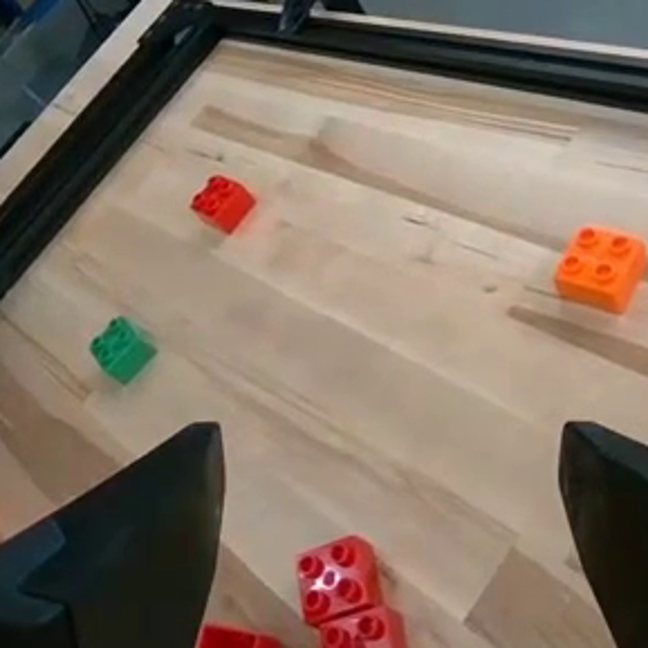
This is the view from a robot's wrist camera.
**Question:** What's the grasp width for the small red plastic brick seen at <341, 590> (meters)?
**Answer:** Around 0.037 meters.

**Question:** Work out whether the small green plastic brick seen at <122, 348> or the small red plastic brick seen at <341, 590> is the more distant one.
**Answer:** The small green plastic brick.

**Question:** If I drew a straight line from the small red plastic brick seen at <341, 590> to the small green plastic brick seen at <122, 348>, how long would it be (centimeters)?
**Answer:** Around 23.1 centimeters.

